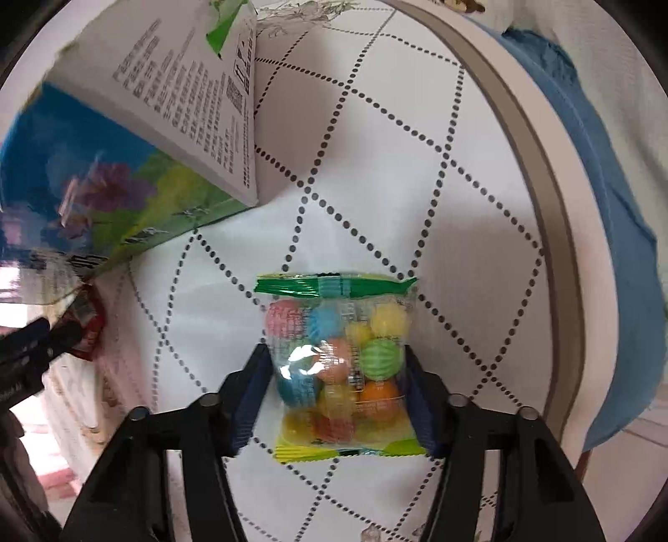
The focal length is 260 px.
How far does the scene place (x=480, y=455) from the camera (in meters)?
0.049

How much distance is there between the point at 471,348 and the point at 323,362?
0.224 feet

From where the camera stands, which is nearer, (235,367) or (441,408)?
(441,408)

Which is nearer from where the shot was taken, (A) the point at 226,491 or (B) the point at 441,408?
(A) the point at 226,491

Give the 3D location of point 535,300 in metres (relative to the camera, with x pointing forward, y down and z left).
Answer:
(0.098, 0.010, -0.099)

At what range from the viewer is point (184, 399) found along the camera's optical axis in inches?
4.79

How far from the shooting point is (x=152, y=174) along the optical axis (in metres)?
0.070

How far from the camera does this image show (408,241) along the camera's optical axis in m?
0.110

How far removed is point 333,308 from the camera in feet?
0.314

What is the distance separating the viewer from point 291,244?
118 millimetres

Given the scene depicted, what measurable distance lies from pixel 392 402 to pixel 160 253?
0.492 ft

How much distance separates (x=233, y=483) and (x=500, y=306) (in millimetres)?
178

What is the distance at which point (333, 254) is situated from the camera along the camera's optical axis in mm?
115

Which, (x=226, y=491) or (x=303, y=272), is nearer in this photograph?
(x=226, y=491)

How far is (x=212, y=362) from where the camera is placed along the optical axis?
0.392 feet

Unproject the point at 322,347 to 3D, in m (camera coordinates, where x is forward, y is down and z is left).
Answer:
(0.092, 0.024, 0.004)

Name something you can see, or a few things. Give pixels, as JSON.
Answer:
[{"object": "blue blanket", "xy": [606, 208]}, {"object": "box", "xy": [167, 104]}]

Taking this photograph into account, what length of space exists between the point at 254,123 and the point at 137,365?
17.3cm
